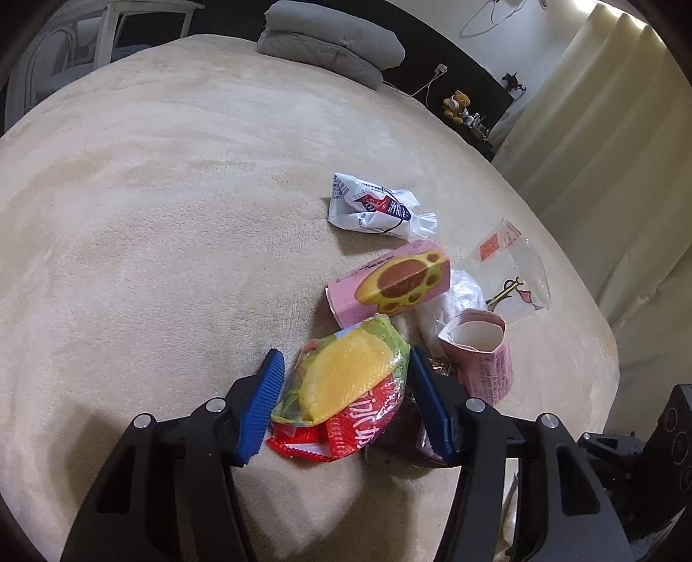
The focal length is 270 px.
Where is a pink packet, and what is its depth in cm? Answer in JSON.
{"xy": [409, 276], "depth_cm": 12.0}
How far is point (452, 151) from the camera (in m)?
0.65
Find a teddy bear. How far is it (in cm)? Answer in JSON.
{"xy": [455, 106], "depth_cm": 148.2}
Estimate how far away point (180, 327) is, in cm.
9.5
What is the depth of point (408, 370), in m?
0.11
